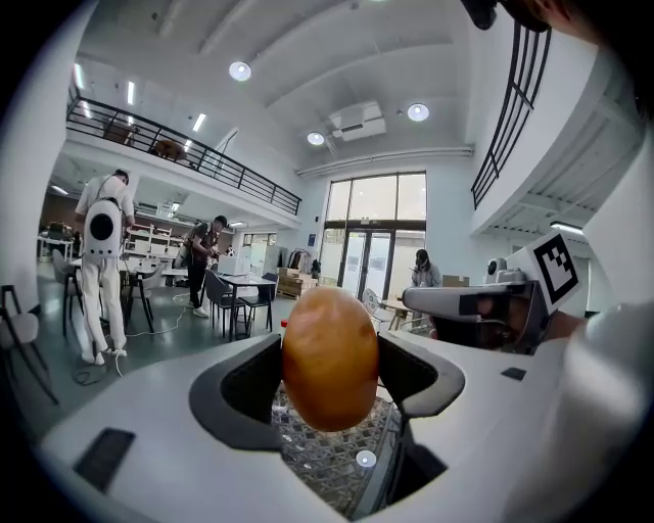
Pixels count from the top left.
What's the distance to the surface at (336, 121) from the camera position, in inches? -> It's about 136.4 inches away.
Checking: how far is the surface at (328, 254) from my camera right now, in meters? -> Roughly 5.389 meters.
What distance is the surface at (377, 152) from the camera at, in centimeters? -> Maybe 426.5 centimeters.
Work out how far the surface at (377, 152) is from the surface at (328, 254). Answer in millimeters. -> ~3799 millimeters
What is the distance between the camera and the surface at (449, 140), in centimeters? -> About 314.1 centimeters from the camera.
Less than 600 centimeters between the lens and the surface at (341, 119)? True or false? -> True
